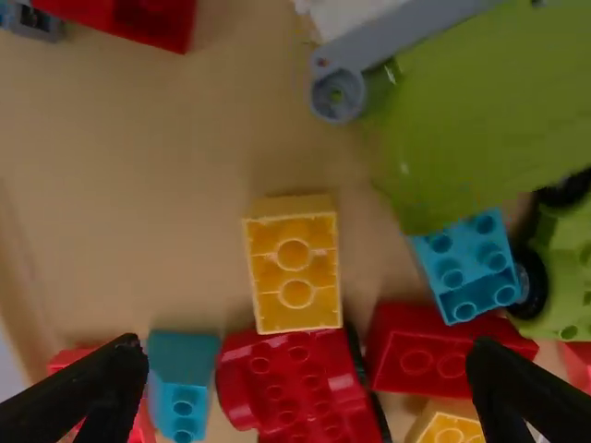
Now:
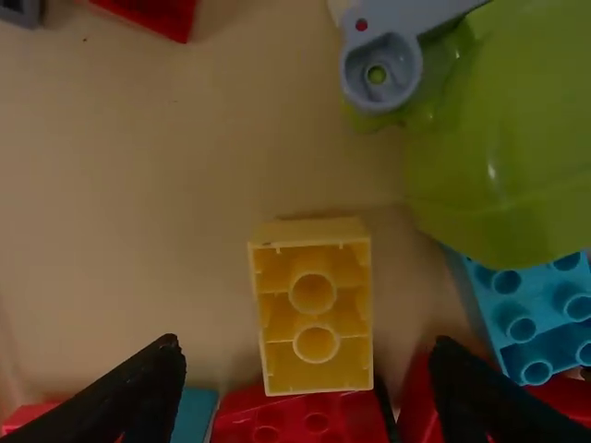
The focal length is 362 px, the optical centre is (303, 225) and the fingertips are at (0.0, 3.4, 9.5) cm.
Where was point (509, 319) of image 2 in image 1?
[443, 272]
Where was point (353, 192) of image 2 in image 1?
[326, 172]
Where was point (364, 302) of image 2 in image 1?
[333, 261]
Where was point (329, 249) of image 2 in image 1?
[304, 221]
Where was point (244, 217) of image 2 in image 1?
[238, 195]
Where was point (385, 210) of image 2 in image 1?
[353, 186]
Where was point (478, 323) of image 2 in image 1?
[423, 275]
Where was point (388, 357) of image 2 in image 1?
[356, 304]
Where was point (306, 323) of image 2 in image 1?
[289, 278]
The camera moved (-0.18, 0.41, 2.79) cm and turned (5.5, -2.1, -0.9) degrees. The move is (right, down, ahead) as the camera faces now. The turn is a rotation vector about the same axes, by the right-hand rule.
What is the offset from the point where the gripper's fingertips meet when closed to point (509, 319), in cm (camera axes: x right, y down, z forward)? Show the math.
Same point in image 1: (443, 272)
Lens distortion: small
Corrected for the turn = (443, 272) rotated by (-5.5, 2.1, 0.9) degrees = (460, 311)
Parallax in x = 460 - 509 = -49 px
Pixels from centre = 460 - 303 = 157 px
Depth = (focal length * move right - pixels from centre * move ahead) / parallax = (362 * (-0.18) - 157 * 2.79) / (-49) = (-65.16 - 438.03) / (-49) = -503.19 / (-49) = 10.3 cm
Right of the camera = (x - centre x) * depth / focal length = (509 - 303) * 10.3 / 362 = 5.9 cm
Down from the camera = (y - centre y) * depth / focal length = (319 - 225) * 10.3 / 362 = 2.7 cm
Offset = (right, down, depth) - fingertips = (5.9, 2.7, 10.3) - (0.0, 3.4, 9.5) = (5.9, -0.7, 0.8) cm
Is that point where the fingertips would close? no
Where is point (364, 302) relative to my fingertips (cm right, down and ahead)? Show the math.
Same point in image 1: (333, 261)
Lens distortion: small
Corrected for the turn = (333, 261) rotated by (-5.5, 2.1, 0.9) degrees = (346, 297)
Parallax in x = 346 - 364 = -18 px
Pixels from centre = 346 - 303 = 43 px
Depth = (focal length * move right - pixels from centre * move ahead) / parallax = (362 * (-0.18) - 43 * 2.79) / (-18) = (-65.16 - 119.97) / (-18) = -185.13 / (-18) = 10.3 cm
Right of the camera = (x - centre x) * depth / focal length = (364 - 303) * 10.3 / 362 = 1.7 cm
Down from the camera = (y - centre y) * depth / focal length = (302 - 225) * 10.3 / 362 = 2.2 cm
Offset = (right, down, depth) - fingertips = (1.7, 2.2, 10.3) - (0.0, 3.4, 9.5) = (1.7, -1.2, 0.8) cm
Is that point where the fingertips would close? maybe
